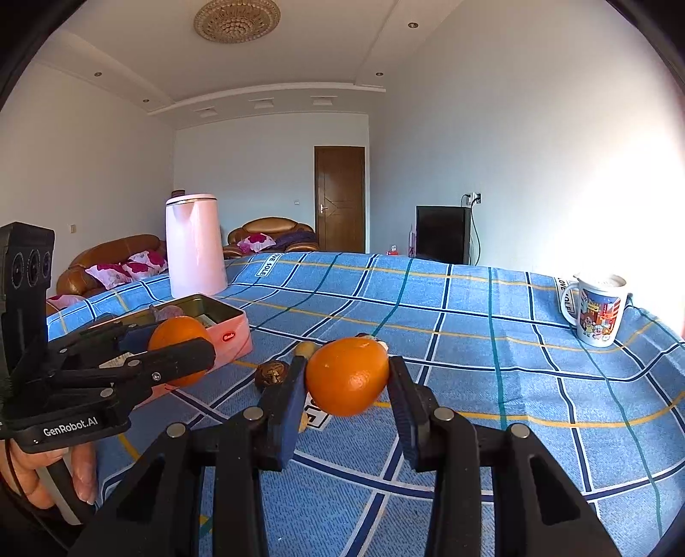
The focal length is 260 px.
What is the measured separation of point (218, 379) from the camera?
23.4 centimetres

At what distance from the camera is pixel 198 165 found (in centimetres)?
362.7

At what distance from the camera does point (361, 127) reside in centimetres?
398.4

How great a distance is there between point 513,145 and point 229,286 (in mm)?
1563

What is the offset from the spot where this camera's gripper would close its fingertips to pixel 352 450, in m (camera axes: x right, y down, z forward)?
(0.004, 0.072, 0.032)

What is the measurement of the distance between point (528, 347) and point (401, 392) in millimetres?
279

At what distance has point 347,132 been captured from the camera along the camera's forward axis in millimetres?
3988

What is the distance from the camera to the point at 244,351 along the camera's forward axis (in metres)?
0.286

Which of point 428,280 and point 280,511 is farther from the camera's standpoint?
point 428,280

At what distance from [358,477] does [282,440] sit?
10.4 cm

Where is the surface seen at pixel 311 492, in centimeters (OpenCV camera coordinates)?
(-2.0, 12.0, 12.6)

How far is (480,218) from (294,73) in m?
3.022

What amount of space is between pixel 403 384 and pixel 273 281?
483mm

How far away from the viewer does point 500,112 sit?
3.598ft

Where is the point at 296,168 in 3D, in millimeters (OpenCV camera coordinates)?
(-833, -2139, 4019)

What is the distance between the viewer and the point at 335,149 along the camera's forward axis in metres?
4.076

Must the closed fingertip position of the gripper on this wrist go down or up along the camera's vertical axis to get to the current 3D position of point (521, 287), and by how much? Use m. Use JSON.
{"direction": "up", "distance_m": 0.050}

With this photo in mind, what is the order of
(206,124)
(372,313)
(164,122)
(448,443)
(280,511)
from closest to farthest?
1. (448,443)
2. (280,511)
3. (372,313)
4. (164,122)
5. (206,124)

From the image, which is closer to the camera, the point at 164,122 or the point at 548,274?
the point at 548,274

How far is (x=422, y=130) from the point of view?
2159 mm

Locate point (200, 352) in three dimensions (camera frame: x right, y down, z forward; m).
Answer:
(-0.079, 0.031, 0.126)

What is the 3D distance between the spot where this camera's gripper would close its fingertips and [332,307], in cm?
29.8

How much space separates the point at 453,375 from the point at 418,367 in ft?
0.125

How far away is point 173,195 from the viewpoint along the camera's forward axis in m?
3.637

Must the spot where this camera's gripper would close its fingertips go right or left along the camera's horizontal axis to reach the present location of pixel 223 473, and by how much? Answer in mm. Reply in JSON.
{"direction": "left", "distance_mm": 32}

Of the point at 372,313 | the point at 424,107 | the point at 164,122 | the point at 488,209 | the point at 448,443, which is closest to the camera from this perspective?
the point at 448,443

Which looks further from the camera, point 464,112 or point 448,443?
point 464,112
